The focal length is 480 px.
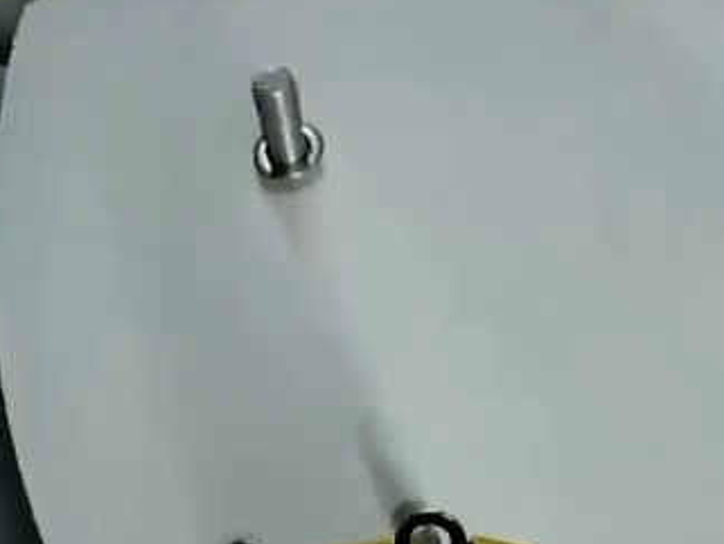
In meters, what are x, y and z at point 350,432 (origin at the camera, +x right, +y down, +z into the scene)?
(-0.005, 0.068, 0.195)

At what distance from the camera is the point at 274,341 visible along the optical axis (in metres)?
0.211

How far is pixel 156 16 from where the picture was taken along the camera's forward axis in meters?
0.314

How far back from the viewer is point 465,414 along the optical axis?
197mm

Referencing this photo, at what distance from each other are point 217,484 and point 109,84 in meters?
0.271

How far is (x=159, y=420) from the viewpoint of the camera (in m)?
0.197

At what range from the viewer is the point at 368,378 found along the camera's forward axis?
0.670 ft

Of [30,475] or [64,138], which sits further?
[64,138]

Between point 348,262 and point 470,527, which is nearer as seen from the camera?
point 470,527

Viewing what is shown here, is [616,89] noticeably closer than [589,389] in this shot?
No

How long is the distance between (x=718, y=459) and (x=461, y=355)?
0.501 feet

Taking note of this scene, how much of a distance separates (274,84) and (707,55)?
1.236 feet

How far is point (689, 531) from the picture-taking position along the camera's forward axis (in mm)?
169

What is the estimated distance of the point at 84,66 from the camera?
29.7cm

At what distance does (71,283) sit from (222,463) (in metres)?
0.130

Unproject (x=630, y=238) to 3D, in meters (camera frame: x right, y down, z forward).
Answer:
(0.145, -0.022, 0.232)

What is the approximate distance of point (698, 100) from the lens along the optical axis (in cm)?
28.3

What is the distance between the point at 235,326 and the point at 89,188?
135 mm

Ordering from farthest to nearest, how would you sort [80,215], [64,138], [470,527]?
[64,138] → [80,215] → [470,527]

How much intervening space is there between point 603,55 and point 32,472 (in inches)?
17.48

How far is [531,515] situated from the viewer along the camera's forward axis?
0.178 meters

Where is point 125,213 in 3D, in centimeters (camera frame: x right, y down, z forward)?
(-13.1, -3.5, 24.1)

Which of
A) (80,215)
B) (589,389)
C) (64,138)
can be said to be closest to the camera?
(589,389)
